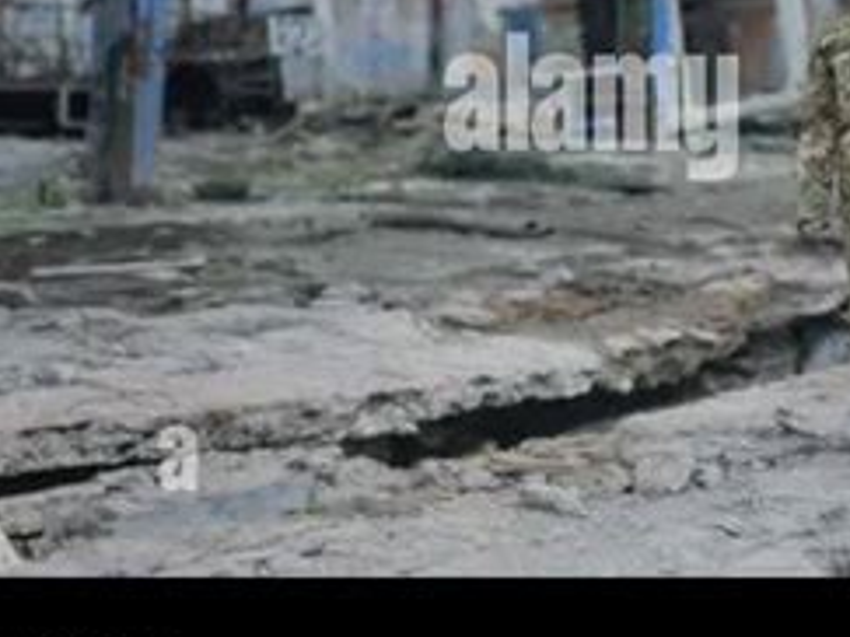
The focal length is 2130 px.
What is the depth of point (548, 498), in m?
5.066
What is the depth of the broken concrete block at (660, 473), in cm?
528.9
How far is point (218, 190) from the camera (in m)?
12.473
